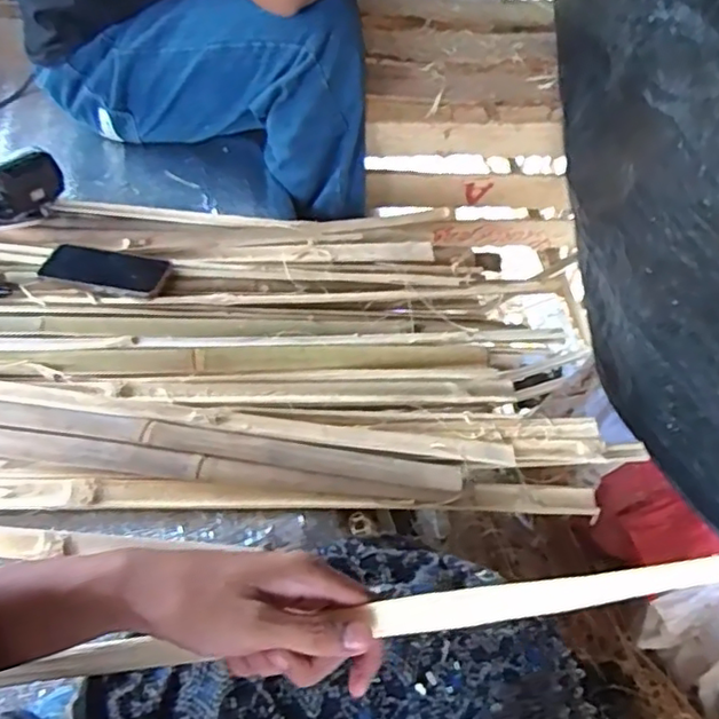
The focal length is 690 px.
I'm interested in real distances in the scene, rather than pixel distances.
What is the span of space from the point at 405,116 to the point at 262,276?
1.150 feet

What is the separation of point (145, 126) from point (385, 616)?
877mm

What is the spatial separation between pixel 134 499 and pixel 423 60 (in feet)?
2.661

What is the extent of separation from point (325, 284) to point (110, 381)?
304mm

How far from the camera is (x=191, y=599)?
1.245 ft

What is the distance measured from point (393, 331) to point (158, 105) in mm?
484

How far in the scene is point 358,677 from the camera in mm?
394

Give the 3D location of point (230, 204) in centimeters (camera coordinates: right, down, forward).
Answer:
(-20.1, -24.2, 108.1)

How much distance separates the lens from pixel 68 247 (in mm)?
919

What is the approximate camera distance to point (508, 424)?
81.6 centimetres

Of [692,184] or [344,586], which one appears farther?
[692,184]

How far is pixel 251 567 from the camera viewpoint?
397 millimetres

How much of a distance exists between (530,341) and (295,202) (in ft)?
1.427

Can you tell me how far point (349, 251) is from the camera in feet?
3.235

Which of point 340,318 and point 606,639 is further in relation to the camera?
point 606,639

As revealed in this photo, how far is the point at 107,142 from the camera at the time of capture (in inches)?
43.85

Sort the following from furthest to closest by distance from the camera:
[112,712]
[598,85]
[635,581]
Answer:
[598,85]
[112,712]
[635,581]

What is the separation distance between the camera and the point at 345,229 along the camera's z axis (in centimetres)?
101.4

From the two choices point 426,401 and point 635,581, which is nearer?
point 635,581

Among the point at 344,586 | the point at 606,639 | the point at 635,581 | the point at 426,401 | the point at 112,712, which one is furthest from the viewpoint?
the point at 606,639

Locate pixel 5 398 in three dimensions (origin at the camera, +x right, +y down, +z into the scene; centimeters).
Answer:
(-39.3, 4.4, 76.9)

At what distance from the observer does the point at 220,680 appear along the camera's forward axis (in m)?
0.524

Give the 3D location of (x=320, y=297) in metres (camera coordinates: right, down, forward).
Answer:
(-0.053, -0.083, 0.926)
